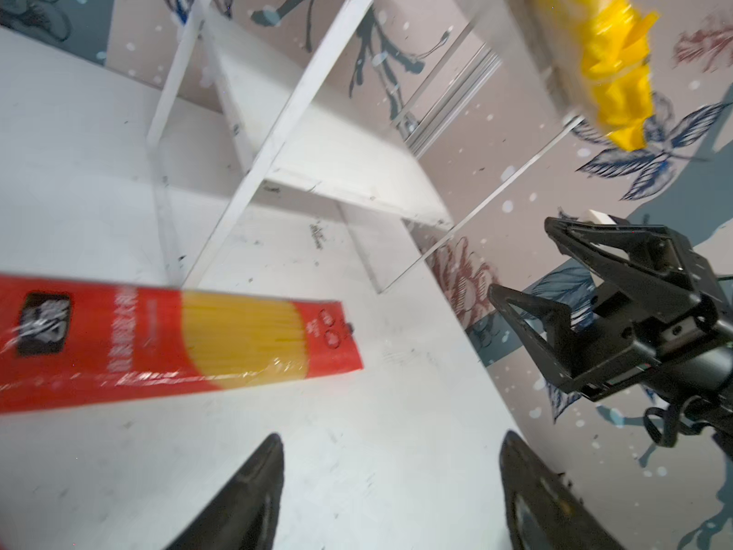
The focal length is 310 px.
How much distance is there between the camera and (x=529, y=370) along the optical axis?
0.603 meters

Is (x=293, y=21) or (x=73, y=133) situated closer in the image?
(x=73, y=133)

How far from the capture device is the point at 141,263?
298 millimetres

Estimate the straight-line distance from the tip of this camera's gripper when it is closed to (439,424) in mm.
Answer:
373

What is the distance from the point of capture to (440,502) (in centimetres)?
35.6

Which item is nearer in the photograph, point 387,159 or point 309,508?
point 309,508

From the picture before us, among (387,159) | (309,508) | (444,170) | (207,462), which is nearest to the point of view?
(207,462)

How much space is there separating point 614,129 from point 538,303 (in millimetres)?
152

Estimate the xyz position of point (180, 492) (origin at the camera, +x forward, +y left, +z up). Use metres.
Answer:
(0.227, 0.126, -0.139)

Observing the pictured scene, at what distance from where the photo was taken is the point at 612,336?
19.3 cm

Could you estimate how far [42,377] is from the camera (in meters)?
0.197

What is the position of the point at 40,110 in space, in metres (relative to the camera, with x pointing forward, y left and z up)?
(0.319, 0.310, 0.148)

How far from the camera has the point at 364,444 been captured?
1.104ft

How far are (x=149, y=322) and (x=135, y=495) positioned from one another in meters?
0.104

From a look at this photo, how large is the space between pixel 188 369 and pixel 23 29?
0.434 metres

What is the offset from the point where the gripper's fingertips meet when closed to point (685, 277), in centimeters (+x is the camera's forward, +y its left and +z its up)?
(5.6, -16.2, 4.8)

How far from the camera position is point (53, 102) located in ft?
1.089

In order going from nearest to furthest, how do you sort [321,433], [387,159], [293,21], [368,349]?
[321,433] → [387,159] → [368,349] → [293,21]

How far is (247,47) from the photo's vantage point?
11.69 inches

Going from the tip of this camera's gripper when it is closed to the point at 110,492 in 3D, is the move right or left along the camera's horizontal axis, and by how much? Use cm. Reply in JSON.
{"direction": "left", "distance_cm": 16.4}

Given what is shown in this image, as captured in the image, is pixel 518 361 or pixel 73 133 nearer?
pixel 73 133

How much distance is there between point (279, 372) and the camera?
0.983ft

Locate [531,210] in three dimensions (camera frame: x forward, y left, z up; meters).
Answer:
(0.595, -0.334, 0.122)

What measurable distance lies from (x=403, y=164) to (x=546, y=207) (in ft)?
1.128

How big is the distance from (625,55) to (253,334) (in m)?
0.323

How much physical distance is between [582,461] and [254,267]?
2.100ft

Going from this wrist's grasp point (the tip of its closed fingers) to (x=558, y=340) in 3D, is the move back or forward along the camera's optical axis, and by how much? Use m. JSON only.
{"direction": "forward", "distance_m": 0.133}
